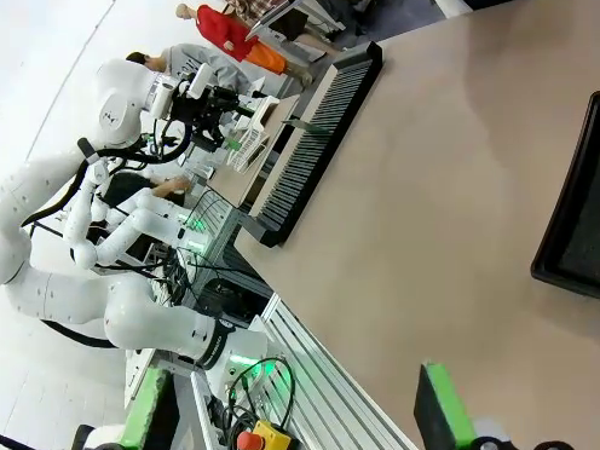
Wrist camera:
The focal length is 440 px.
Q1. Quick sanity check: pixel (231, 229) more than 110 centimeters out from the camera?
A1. Yes.

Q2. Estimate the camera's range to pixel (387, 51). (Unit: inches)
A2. Around 34.8 inches.

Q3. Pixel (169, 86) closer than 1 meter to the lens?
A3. Yes.

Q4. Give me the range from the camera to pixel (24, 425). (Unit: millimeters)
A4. Around 2676 millimeters.

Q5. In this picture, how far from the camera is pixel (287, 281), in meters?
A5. Around 0.781 meters.

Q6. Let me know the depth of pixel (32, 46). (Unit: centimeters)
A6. Around 434.4 centimeters.

